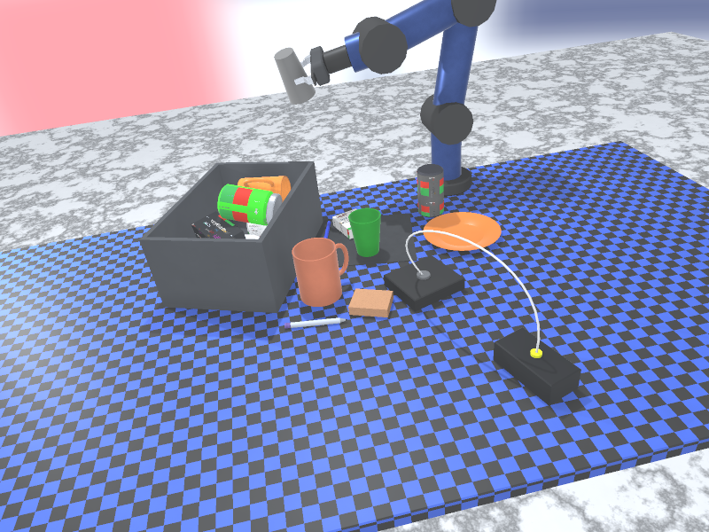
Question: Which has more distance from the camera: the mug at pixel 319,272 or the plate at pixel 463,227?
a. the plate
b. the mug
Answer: a. the plate

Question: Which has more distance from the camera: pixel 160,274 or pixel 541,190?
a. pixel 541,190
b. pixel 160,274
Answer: a. pixel 541,190

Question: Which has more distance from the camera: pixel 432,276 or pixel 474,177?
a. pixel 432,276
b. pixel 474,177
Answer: b. pixel 474,177

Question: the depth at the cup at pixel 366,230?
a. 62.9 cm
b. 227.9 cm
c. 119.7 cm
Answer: c. 119.7 cm

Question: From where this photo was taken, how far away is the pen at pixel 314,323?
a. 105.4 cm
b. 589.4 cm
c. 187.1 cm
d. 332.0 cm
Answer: a. 105.4 cm

